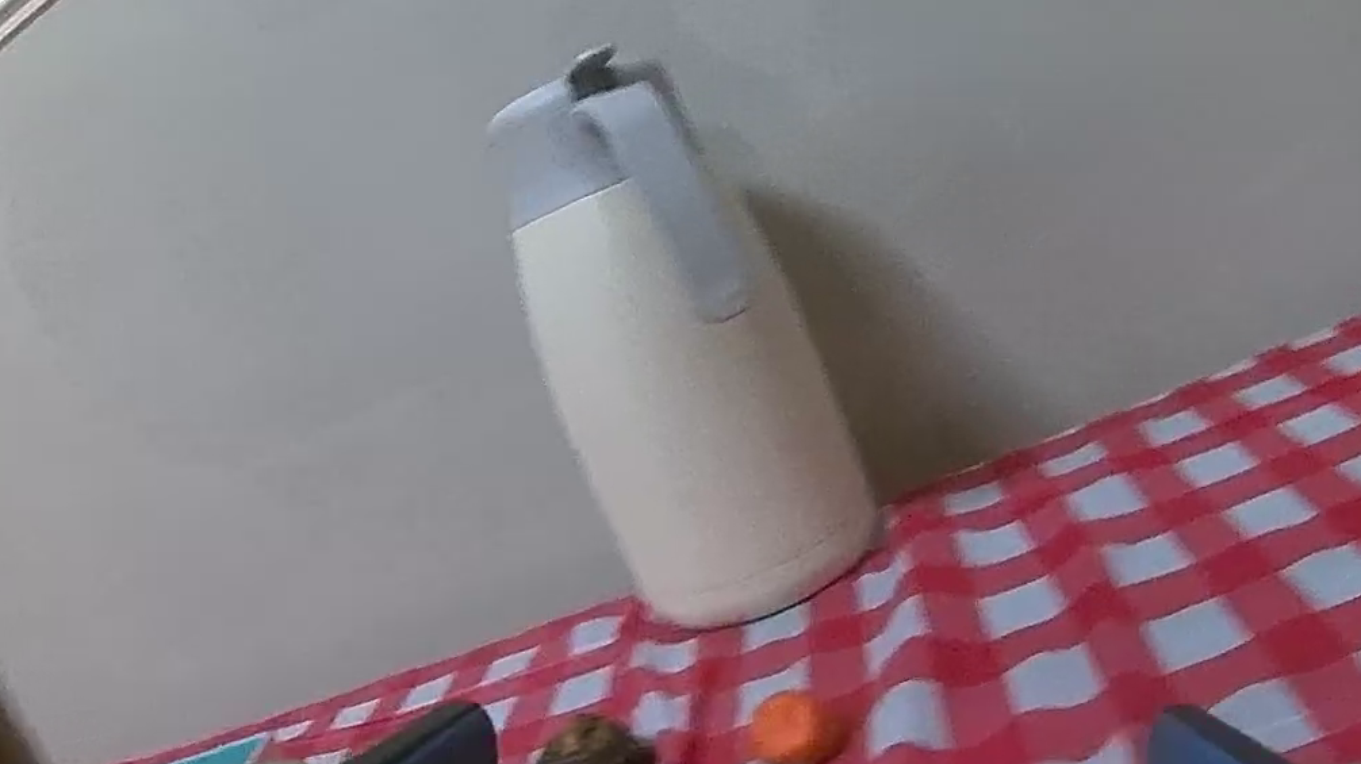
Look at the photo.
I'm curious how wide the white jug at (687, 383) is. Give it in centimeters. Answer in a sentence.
The estimated width of the white jug at (687, 383) is 11.7 centimeters.

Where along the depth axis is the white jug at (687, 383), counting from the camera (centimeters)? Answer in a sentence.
The distance between the lens and the white jug at (687, 383) is 42.2 centimeters.

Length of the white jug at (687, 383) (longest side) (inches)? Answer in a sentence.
In real life, the white jug at (687, 383) is about 9.9 inches long.

